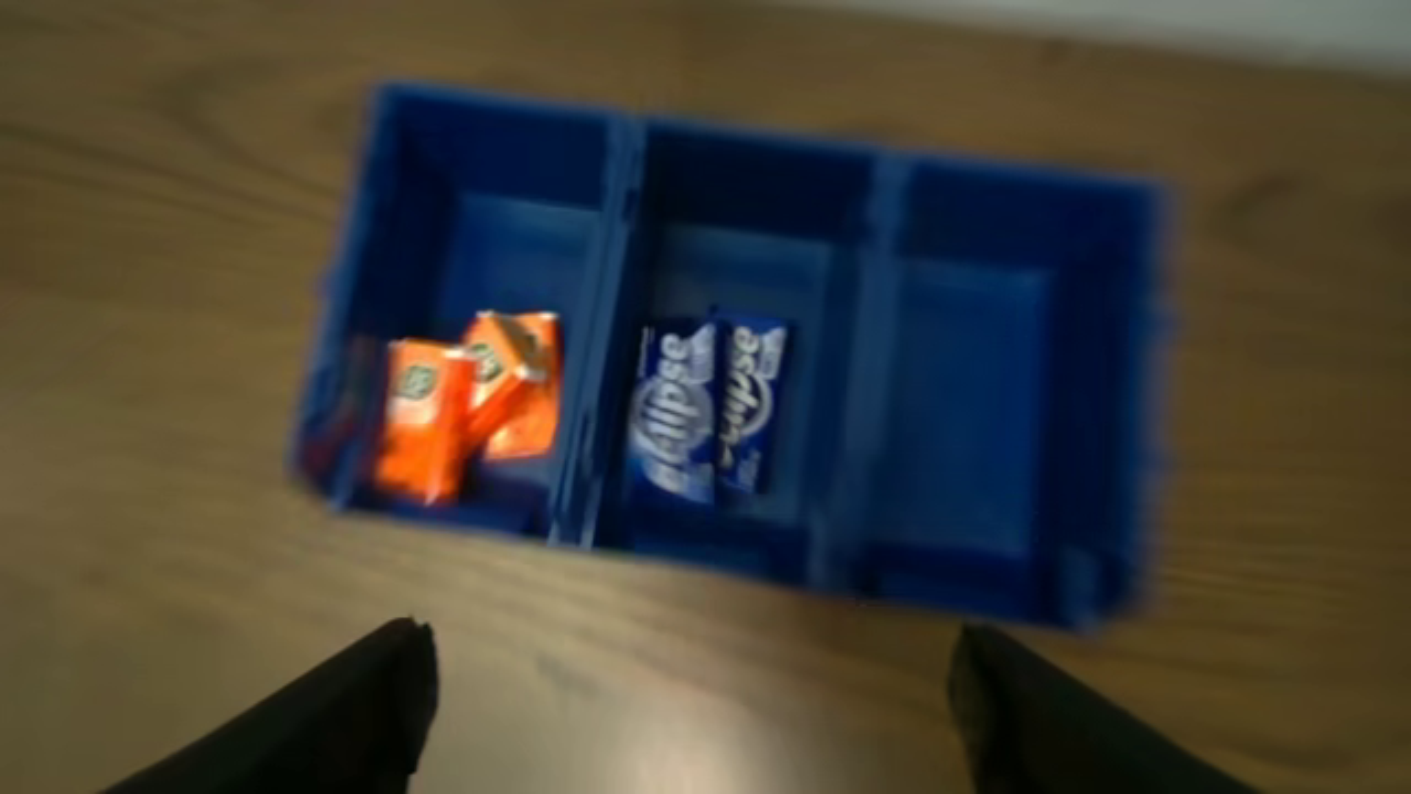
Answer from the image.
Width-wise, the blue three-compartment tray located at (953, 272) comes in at 168 millimeters.
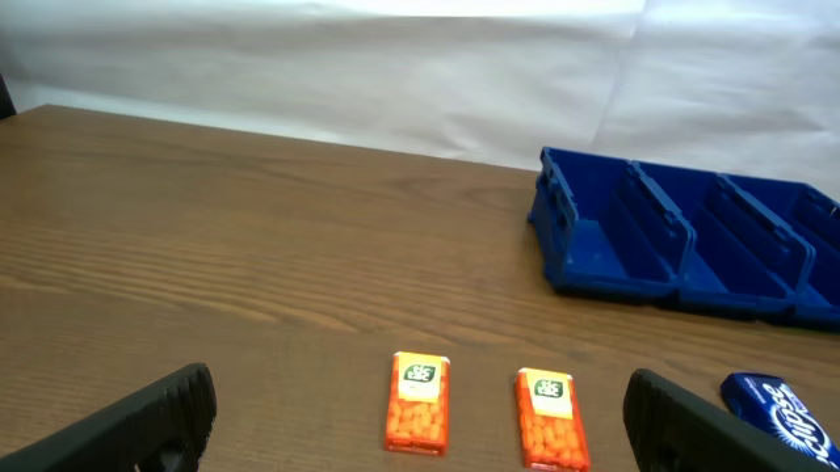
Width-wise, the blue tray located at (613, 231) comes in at 161 millimeters.
